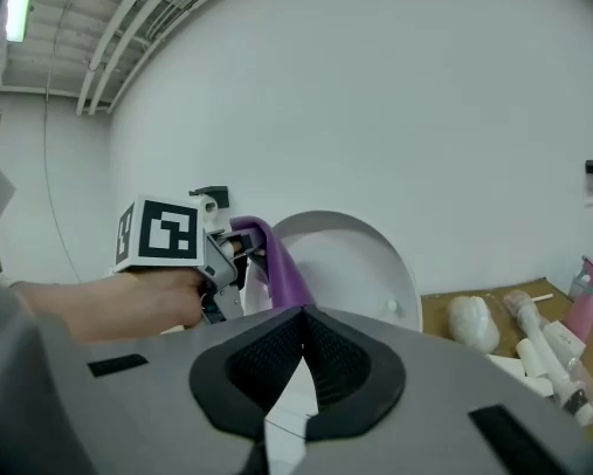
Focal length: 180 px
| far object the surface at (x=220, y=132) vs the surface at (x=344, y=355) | the surface at (x=220, y=132) |
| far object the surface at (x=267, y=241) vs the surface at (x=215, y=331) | the surface at (x=267, y=241) |
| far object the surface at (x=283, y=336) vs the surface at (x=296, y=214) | the surface at (x=296, y=214) |
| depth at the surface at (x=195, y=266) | 15.1 centimetres |
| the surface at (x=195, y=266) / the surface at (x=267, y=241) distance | 11.1 centimetres |
